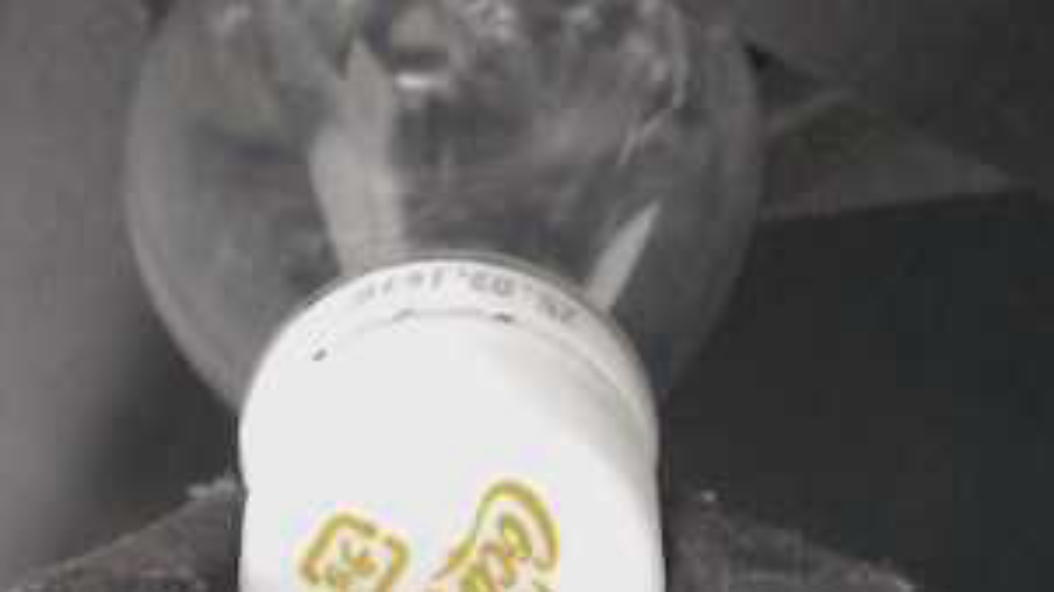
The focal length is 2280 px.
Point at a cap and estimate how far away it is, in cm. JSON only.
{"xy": [453, 558], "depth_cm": 15.2}
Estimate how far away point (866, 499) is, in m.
0.37
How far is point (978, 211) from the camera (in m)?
0.35
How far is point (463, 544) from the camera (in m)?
0.15
